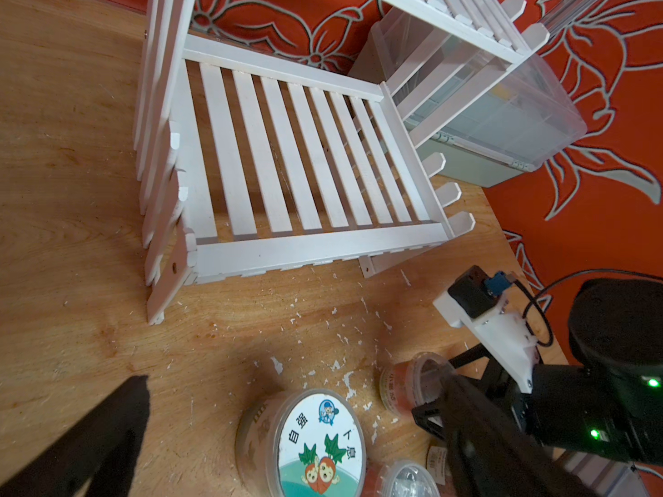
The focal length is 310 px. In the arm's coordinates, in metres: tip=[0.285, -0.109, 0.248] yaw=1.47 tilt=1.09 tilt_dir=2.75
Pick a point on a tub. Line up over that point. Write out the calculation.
Tub: pixel (412, 382)
Going straight down, the gripper lands at: (166, 406)
Gap right in the image ≈ 0.250 m
Gap up in the image ≈ 0.022 m
Image right, in the arm's axes = (cos(yaw), sin(yaw)) = (cos(1.47), sin(1.47)) = (0.101, 0.995)
Image up, in the arm's axes = (-sin(yaw), cos(yaw)) = (-0.995, 0.101)
Move = gap right * image right + gap up * image up = 0.250 * (0.101, 0.995) + 0.022 * (-0.995, 0.101) = (0.003, 0.251) m
New position = tip + move = (0.285, -0.109) + (0.003, 0.251) = (0.288, 0.142) m
Distance to move = sqrt(0.003^2 + 0.251^2) = 0.251 m
Lined up to begin with (within 0.02 m)? 0.251 >= 0.02, so no
